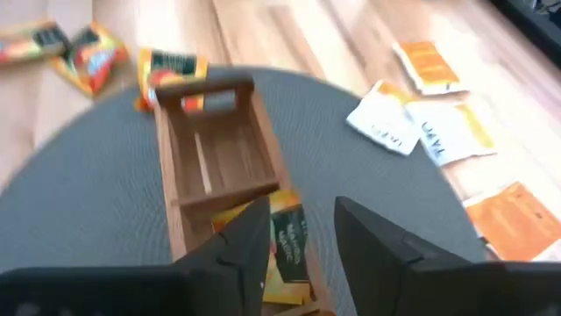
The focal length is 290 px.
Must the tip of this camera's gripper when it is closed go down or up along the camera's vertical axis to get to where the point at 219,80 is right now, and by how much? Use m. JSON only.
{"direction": "up", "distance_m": 0.076}

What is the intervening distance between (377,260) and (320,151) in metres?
0.187

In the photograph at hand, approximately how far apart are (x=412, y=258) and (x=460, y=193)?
0.752 feet

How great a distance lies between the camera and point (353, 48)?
33.1cm

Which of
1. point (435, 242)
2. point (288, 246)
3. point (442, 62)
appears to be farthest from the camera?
point (442, 62)

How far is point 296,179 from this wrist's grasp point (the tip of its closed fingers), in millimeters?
131

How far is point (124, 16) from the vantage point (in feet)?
1.064

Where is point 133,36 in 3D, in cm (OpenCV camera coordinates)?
(-15.9, -13.6, 31.0)

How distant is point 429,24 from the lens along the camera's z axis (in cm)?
36.9

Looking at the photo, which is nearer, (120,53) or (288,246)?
(288,246)

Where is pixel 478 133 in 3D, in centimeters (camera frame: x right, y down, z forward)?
(20.1, -2.6, 28.2)

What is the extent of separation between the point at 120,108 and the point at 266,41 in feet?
0.562

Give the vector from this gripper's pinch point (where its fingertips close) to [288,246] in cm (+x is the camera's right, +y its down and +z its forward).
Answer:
(-0.4, 3.2, 5.8)

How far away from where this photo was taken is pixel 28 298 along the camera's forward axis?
35mm

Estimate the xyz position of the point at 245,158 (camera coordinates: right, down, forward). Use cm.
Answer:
(-2.7, -0.1, 23.9)

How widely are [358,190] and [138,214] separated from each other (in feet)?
0.579

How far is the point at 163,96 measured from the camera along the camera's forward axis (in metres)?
0.197

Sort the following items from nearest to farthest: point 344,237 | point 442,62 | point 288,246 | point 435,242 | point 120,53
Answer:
1. point 344,237
2. point 288,246
3. point 435,242
4. point 120,53
5. point 442,62

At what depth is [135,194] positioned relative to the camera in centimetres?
22.1

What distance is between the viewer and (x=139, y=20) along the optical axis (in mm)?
323

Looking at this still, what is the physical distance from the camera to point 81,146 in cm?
23.8

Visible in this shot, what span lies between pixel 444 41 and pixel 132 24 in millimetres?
377

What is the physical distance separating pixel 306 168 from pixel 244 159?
0.054 m

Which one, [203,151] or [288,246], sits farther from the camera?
[203,151]

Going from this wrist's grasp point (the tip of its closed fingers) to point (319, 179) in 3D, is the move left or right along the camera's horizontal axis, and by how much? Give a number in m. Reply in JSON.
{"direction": "right", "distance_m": 0.025}

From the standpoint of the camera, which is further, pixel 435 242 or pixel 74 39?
pixel 74 39

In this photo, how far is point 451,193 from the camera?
0.803ft
